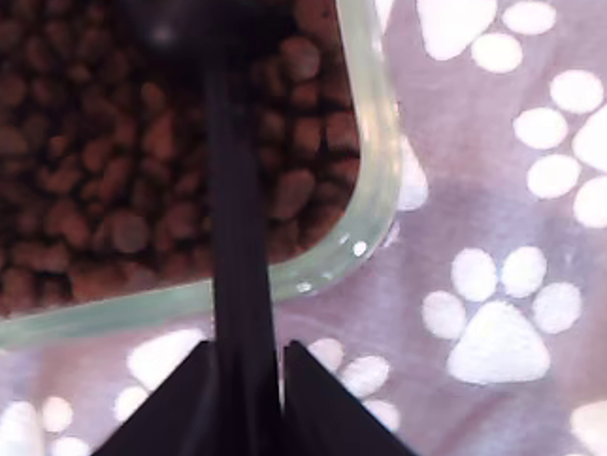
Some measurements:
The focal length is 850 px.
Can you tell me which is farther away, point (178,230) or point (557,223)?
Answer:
point (557,223)
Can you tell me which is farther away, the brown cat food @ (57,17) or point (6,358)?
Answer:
point (6,358)
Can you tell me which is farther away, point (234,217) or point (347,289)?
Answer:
point (347,289)
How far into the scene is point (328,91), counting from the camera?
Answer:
approx. 17.0 cm
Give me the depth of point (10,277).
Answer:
approx. 17.3 cm
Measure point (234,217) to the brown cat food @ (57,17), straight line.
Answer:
approx. 7.5 cm
